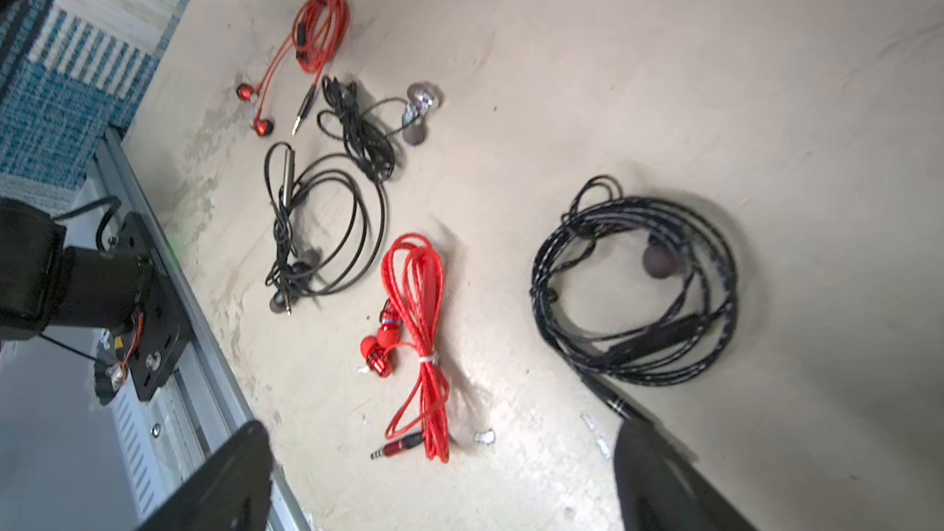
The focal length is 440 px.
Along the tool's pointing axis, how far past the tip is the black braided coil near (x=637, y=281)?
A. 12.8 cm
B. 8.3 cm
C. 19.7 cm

B. 8.3 cm

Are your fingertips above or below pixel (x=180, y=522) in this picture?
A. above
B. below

A. above

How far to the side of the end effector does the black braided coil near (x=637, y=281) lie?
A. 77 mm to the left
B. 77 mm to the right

B. 77 mm to the right

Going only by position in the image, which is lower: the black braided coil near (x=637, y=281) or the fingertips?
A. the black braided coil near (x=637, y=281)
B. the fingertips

B. the fingertips

